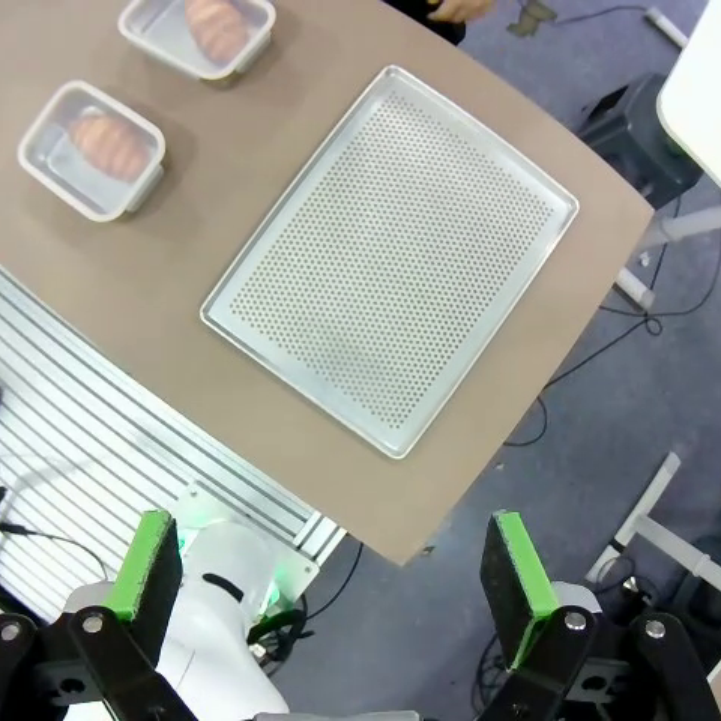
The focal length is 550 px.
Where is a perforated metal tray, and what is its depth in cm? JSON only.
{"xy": [370, 289], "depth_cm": 65.0}
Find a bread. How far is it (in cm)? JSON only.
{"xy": [107, 141], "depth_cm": 59.3}
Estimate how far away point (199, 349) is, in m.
0.66
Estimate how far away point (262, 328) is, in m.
0.65
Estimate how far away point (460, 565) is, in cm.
160.4
